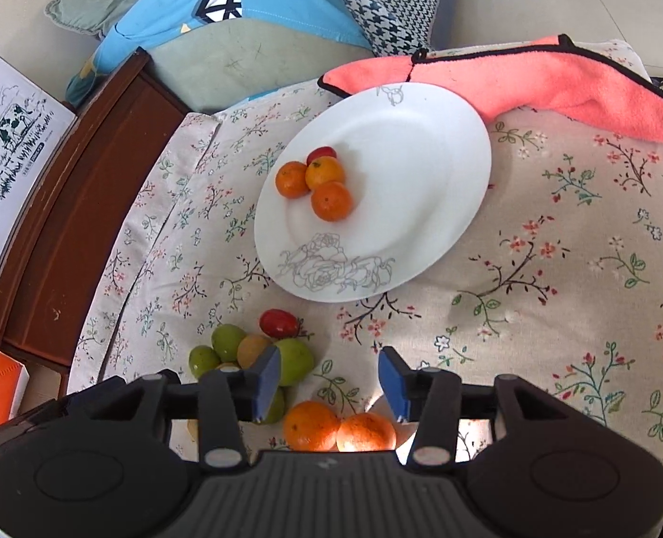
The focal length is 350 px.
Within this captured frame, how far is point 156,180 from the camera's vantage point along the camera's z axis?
44.5cm

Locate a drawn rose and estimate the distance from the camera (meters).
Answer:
[322,267], 0.249 meters

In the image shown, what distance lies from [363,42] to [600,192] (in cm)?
33.3

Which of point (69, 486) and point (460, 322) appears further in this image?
point (460, 322)

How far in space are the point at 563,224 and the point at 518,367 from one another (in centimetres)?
9.3

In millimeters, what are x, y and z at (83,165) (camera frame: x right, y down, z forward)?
(-333, -141, 377)

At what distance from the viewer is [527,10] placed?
0.716 meters

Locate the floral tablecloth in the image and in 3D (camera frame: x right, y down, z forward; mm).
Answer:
[544, 255], at (127, -8, 183)

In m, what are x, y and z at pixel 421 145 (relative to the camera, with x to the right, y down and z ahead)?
(0.069, -0.095, 0.253)

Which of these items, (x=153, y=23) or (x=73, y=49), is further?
(x=73, y=49)

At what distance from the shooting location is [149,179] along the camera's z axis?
44.2 centimetres

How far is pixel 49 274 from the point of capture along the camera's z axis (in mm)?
347

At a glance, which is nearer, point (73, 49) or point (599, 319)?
point (599, 319)

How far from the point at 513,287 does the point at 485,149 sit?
0.300 ft

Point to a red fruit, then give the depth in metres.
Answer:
(322, 153), 0.286 metres

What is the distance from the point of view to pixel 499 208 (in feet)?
0.693

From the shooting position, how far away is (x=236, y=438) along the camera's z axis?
62mm

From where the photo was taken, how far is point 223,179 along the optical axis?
396 millimetres

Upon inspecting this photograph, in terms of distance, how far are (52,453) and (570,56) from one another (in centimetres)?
31.3

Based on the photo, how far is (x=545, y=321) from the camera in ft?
0.553
